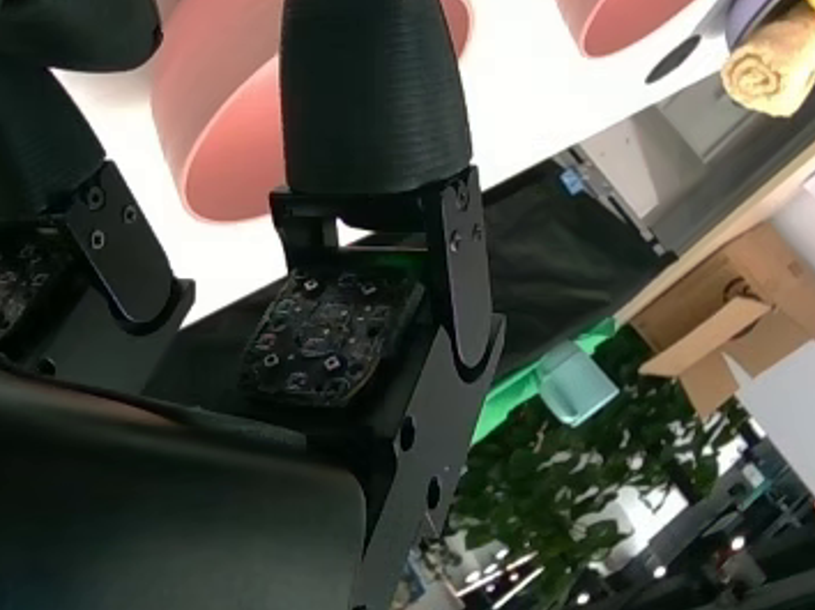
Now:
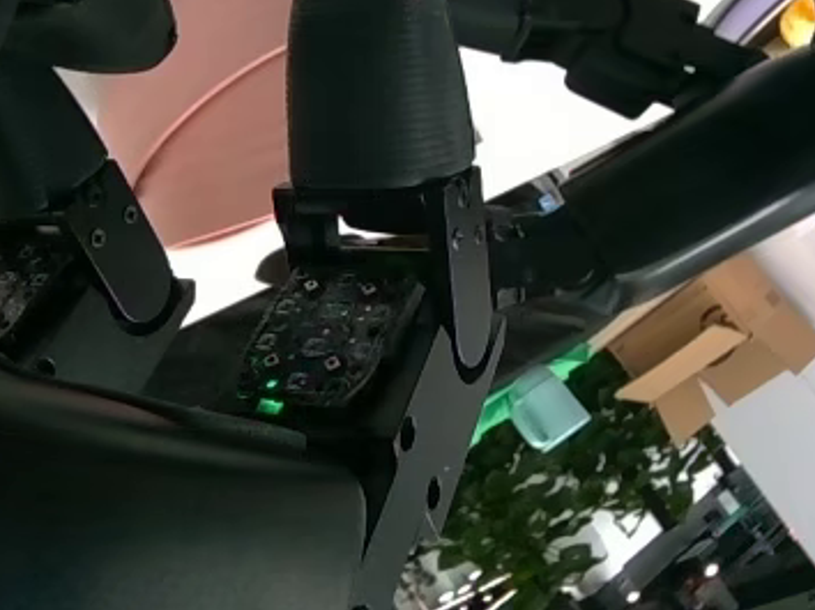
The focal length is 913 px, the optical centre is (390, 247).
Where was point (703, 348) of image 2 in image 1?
[726, 321]
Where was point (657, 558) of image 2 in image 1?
[683, 532]
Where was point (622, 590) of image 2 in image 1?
[649, 565]
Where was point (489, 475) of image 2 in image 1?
[513, 454]
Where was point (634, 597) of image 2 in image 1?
[660, 572]
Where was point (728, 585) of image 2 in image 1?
[755, 558]
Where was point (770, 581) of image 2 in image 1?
[797, 552]
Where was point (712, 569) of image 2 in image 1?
[738, 542]
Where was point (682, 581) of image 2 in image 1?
[709, 554]
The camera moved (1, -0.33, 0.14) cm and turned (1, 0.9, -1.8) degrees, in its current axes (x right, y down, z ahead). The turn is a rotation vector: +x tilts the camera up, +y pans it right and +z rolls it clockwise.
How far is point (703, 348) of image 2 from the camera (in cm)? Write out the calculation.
Match in image 1: (726, 321)
Lens distortion: small
With the camera's turn undone = (726, 321) rotated by (-1, -0.9, 1.8) degrees = (708, 347)
Parallax in x = 708 - 703 = 5 px, too small to triangulate
Depth: about 202.5 cm
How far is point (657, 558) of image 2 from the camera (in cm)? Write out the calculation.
Match in image 1: (683, 532)
Lens distortion: small
With the camera's turn undone = (683, 532) rotated by (-1, -0.9, 1.8) degrees = (660, 557)
Parallax in x = 660 - 657 = 3 px, too small to triangulate
Depth: about 413.4 cm
